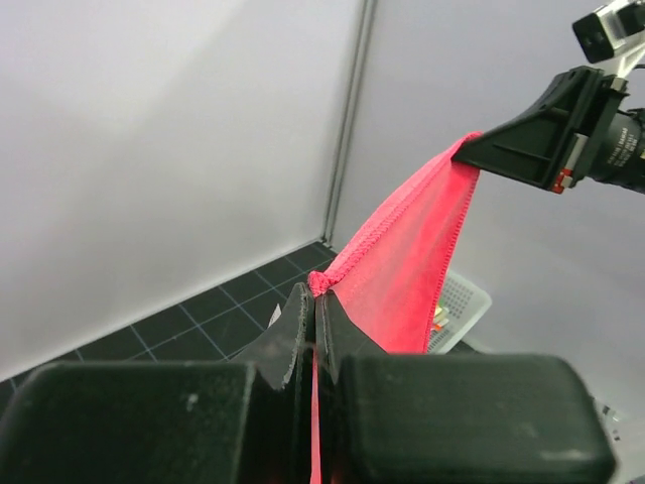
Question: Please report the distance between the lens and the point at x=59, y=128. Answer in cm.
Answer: I'd say 58 cm.

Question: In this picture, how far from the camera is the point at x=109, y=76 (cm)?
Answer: About 59 cm from the camera.

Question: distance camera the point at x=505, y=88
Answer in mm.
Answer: Around 771 mm.

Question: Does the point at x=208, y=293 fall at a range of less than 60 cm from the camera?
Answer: No.

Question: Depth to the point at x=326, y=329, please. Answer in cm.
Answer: Around 10 cm.

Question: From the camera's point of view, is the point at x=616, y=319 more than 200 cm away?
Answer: No.

